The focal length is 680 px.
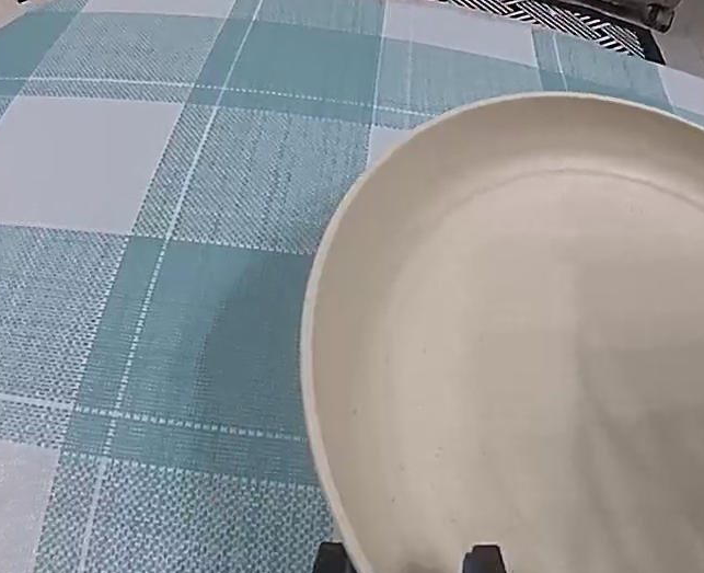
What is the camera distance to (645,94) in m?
0.37

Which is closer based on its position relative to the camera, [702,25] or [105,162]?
[105,162]

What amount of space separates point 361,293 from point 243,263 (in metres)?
0.08

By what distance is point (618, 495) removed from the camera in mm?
167

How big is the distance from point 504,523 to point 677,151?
15.9 cm

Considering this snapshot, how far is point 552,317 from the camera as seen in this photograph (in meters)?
0.19

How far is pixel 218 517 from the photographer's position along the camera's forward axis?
181 millimetres

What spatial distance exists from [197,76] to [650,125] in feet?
0.68

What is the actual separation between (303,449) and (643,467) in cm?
10.1

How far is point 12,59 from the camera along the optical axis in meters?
0.31

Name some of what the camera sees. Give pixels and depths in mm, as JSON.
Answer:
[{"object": "teal checked tablecloth", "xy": [32, 382], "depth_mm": 201}, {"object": "large cream plate", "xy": [634, 404], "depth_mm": 183}]

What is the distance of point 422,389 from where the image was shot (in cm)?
17.3

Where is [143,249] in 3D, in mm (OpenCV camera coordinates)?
(-77, -15, 241)

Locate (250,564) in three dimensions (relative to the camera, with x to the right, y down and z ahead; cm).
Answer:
(-2.9, 7.6, 17.3)

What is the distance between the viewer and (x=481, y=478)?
0.16 m

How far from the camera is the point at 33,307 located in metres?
0.22

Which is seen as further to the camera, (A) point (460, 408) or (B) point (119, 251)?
(B) point (119, 251)

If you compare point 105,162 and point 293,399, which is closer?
point 293,399
